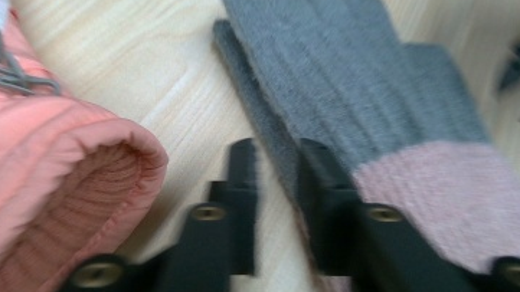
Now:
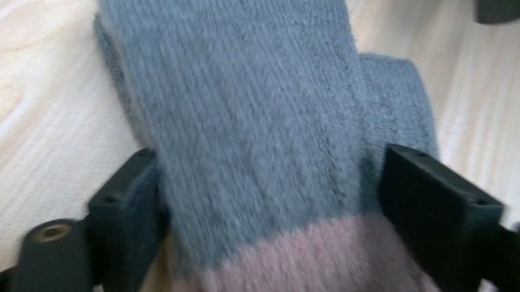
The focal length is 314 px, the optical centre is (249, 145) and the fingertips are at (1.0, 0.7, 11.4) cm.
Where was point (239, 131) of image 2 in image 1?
[342, 99]
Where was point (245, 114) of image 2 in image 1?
[343, 88]
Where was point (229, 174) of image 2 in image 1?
[343, 126]
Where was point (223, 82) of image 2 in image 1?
[324, 69]
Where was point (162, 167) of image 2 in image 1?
[293, 126]
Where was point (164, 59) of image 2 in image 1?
[280, 57]
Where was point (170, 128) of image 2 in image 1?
[294, 101]
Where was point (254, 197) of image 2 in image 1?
[361, 137]
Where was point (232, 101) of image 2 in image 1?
[333, 81]
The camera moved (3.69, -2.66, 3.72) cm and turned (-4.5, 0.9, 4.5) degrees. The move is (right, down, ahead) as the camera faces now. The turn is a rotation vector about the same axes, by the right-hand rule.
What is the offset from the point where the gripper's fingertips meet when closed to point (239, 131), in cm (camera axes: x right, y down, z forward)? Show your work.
In image 1: (342, 99)
Lens distortion: small
Without the rotation = (342, 99) rotated by (4.5, -0.9, -4.5) degrees = (333, 67)
Parallax in x = 333 - 239 = 94 px
Pixels from centre = 333 - 249 = 84 px
Depth = (focal length · move right - pixels from centre · move ahead) / parallax = (314 · 3.69 - 84 · 3.72) / 94 = (1158.66 - 312.48) / 94 = 846.18 / 94 = 9.0 cm
Right of the camera = (x - centre x) · depth / focal length = (239 - 249) · 9.0 / 314 = -0.3 cm
Down from the camera = (y - centre y) · depth / focal length = (131 - 145) · 9.0 / 314 = -0.4 cm
Offset = (right, down, depth) - fingertips = (-0.3, -0.4, 9.0) - (1.0, 0.7, 11.4) = (-1.3, -1.1, -2.4) cm
Between the fingers? maybe
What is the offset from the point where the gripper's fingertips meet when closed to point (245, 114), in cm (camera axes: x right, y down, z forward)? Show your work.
In image 1: (343, 88)
Lens distortion: small
Without the rotation = (343, 88) rotated by (4.5, -0.9, -4.5) degrees = (334, 55)
Parallax in x = 334 - 245 = 89 px
Pixels from centre = 334 - 249 = 85 px
Depth = (focal length · move right - pixels from centre · move ahead) / parallax = (314 · 3.69 - 85 · 3.72) / 89 = (1158.66 - 316.2) / 89 = 842.46 / 89 = 9.5 cm
Right of the camera = (x - centre x) · depth / focal length = (245 - 249) · 9.5 / 314 = -0.1 cm
Down from the camera = (y - centre y) · depth / focal length = (114 - 145) · 9.5 / 314 = -0.9 cm
Offset = (right, down, depth) - fingertips = (-0.1, -0.9, 9.5) - (1.0, 0.7, 11.4) = (-1.1, -1.6, -1.9) cm
Between the fingers? no
